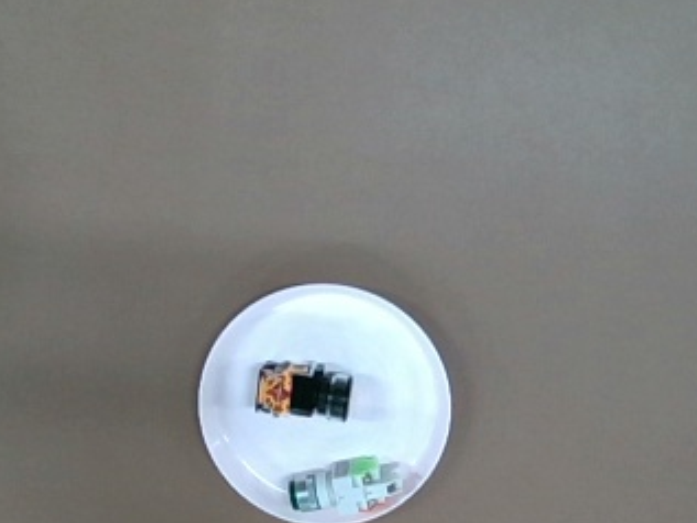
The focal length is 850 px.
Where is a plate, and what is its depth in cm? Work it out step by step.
Location: (339, 328)
Edge pixels: (198, 405), (449, 405)
Size in the image = 449 - 198 = 251 px
Actual size ~ 18.5 cm
Depth = focal length * actual size / size in the image = 850 * 18.5 / 251 = 62.6 cm
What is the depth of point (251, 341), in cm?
62.1
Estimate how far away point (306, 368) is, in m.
0.62
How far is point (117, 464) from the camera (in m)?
0.66
